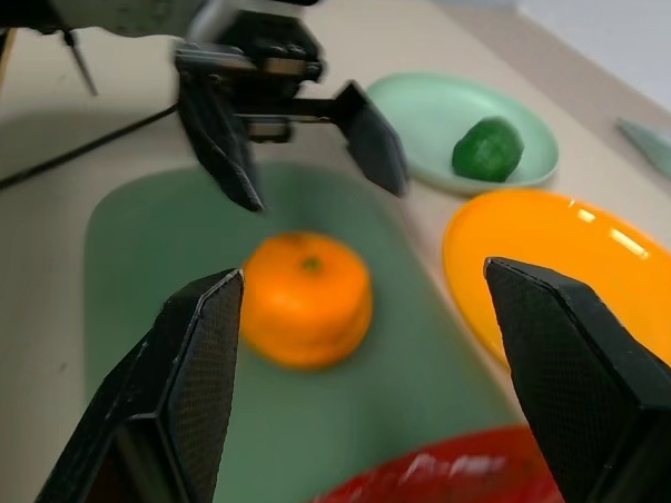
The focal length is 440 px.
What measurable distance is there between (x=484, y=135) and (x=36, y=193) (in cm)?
33.9

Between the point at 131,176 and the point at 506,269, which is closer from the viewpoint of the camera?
the point at 506,269

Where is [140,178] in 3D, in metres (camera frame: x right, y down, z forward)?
(-0.140, -0.052, 0.311)

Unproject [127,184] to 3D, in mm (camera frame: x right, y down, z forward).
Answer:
(-147, -48, 305)

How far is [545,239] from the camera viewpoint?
35.0 centimetres

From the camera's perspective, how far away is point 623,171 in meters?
0.460

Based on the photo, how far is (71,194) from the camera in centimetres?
29.1

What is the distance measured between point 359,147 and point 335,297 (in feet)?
0.262

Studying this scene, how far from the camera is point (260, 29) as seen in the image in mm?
202

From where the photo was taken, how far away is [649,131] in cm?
50.3

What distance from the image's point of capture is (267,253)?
0.708 ft

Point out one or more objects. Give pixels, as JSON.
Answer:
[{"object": "cutting board", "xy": [138, 255]}, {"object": "yellow plate", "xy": [573, 266]}]

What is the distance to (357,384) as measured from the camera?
236mm

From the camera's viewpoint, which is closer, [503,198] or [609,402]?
[609,402]

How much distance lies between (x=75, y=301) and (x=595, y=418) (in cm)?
25.3

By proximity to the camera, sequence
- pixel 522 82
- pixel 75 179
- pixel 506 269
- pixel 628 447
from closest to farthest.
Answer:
1. pixel 628 447
2. pixel 506 269
3. pixel 75 179
4. pixel 522 82

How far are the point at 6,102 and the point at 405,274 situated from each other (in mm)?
347

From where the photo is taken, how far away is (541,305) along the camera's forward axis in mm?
78
